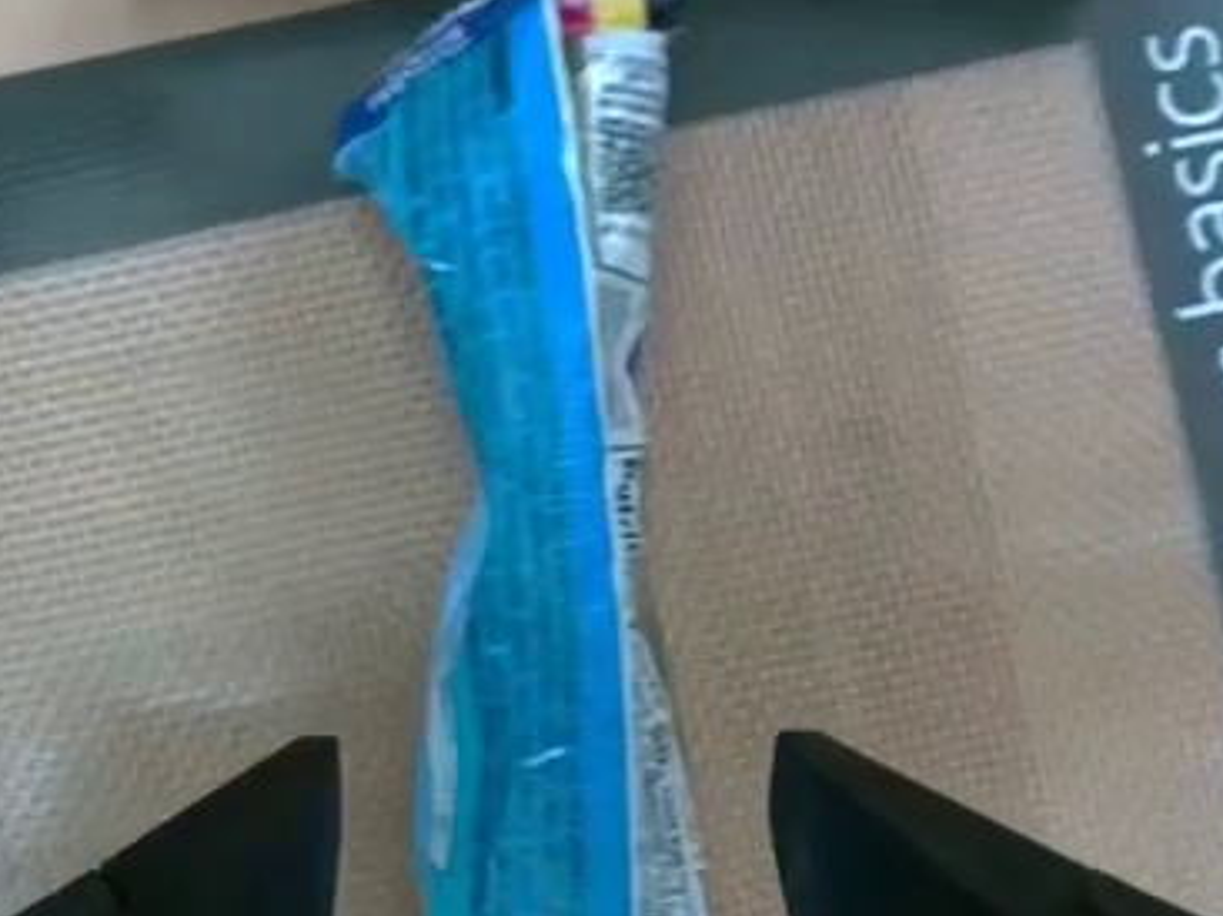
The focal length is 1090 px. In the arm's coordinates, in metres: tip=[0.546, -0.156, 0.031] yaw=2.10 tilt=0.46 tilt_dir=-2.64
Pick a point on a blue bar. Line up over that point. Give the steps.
Blue bar: pixel (539, 590)
Spot straight below the gripper: (565, 787)
Gap right in the picture ≈ -0.002 m
Gap up in the picture ≈ 0.020 m
Picture right, in the arm's axes = (cos(yaw), sin(yaw)) = (cos(2.10), sin(2.10)) = (-0.505, 0.863)
Picture up, in the arm's axes = (-sin(yaw), cos(yaw)) = (-0.863, -0.505)
Move = gap right × picture right + gap up × picture up = -0.002 × (-0.505, 0.863) + 0.020 × (-0.863, -0.505) = (-0.016, -0.012) m
New position = tip + move = (0.546, -0.156) + (-0.016, -0.012) = (0.530, -0.168) m
Length of the move = √((-0.016)² + (-0.012)²) = 0.02000 m
Lined up before moving (within 0.02 m)? 0.02000 ≥ 0.02, so no
